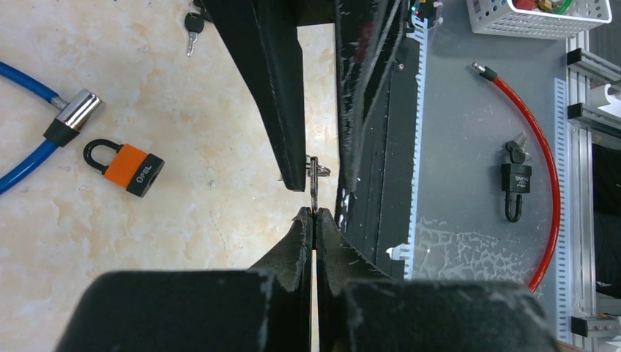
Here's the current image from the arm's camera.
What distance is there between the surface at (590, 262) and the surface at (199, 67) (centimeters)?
81.2

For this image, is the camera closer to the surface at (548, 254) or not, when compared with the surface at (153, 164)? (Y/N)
N

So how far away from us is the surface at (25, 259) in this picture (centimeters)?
30.1

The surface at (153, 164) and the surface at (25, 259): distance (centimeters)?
14.5

